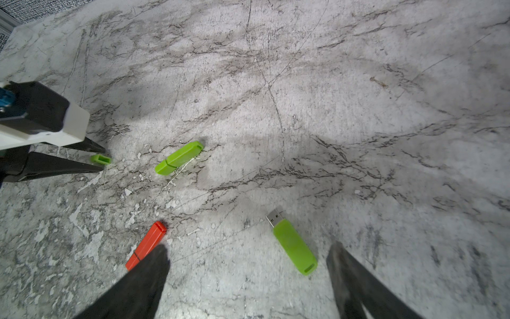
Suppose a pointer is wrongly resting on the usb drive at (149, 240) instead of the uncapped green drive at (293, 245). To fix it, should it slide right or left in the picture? right
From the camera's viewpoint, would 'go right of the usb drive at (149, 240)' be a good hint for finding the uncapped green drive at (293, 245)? yes
